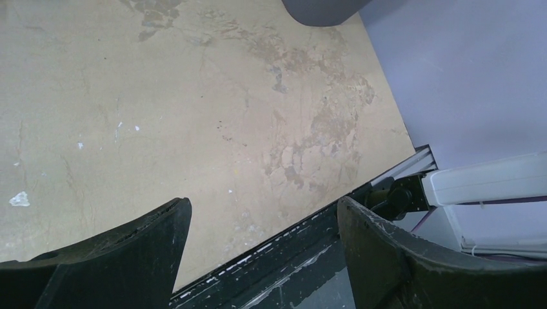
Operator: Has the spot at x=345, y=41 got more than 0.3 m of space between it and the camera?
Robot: yes
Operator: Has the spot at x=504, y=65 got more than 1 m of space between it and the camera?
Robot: no
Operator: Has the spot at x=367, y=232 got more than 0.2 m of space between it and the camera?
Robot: no
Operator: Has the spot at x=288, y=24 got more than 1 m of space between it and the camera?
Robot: no
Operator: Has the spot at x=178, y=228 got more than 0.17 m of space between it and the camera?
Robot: no
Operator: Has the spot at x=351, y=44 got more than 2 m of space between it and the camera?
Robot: no
